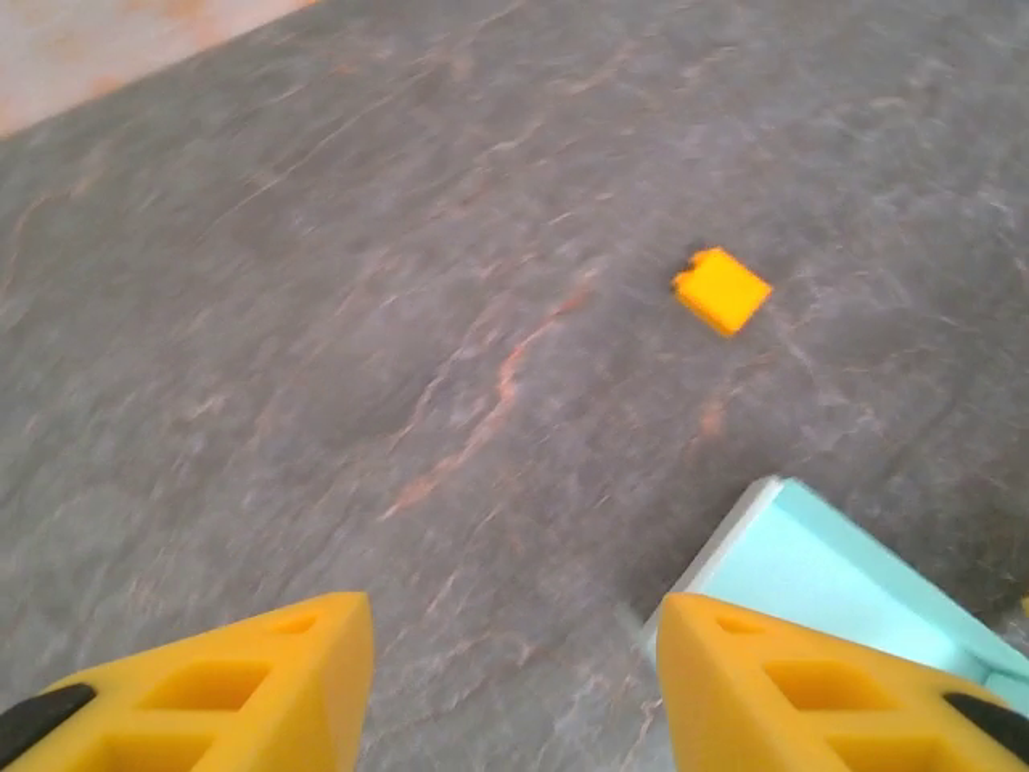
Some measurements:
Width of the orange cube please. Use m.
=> Approx. 0.043 m
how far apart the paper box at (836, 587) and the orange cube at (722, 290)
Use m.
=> Approx. 0.165 m
